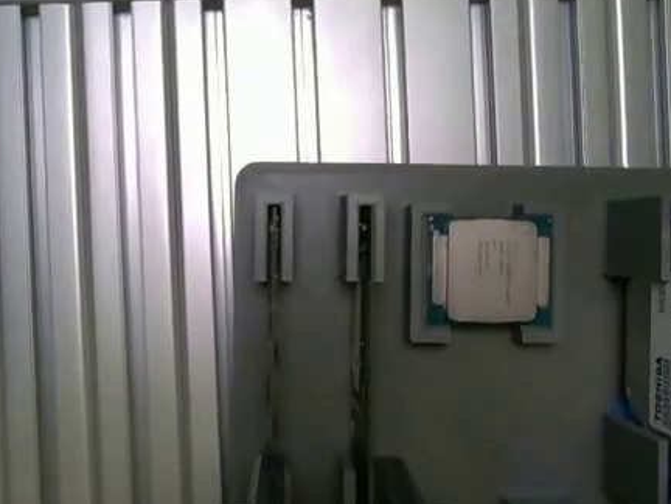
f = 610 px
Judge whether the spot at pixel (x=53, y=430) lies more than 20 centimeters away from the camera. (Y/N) Y
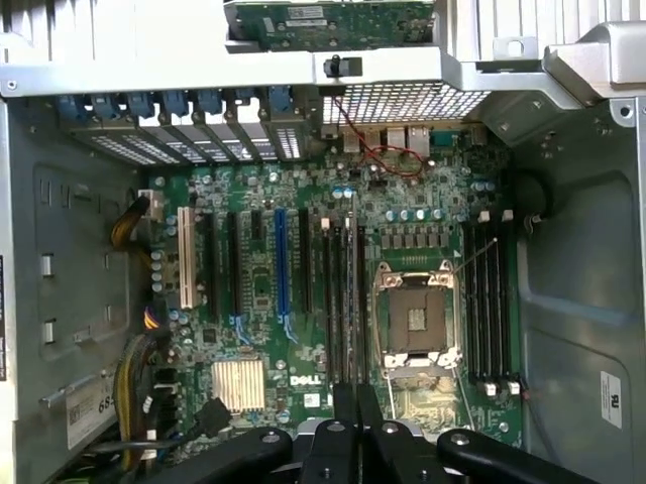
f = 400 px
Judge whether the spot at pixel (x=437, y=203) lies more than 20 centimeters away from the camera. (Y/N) Y
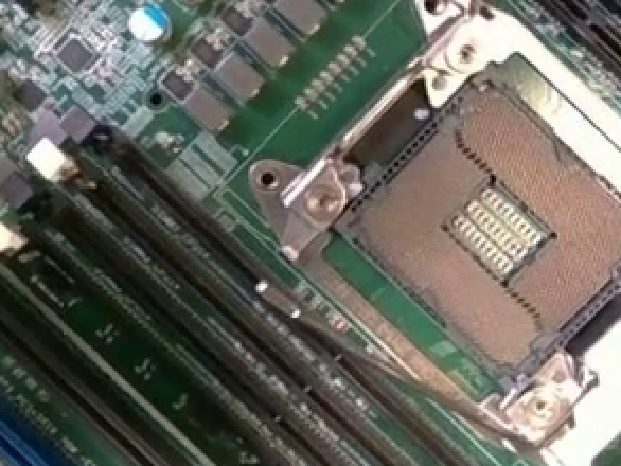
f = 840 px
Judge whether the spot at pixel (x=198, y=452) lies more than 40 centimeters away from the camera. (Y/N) N
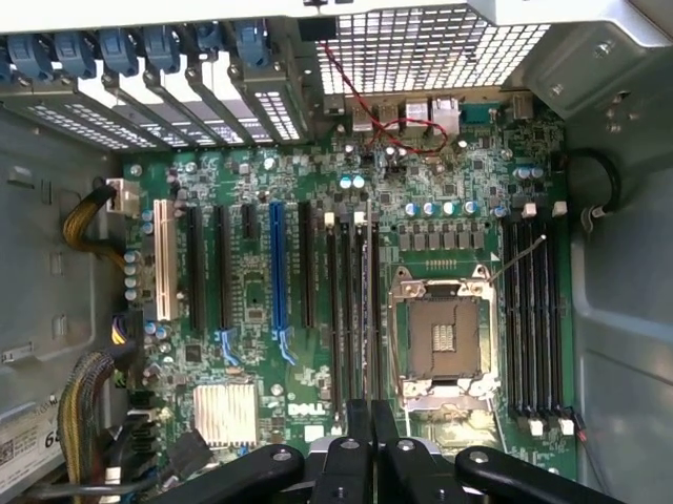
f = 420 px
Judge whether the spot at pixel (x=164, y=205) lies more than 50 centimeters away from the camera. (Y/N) N
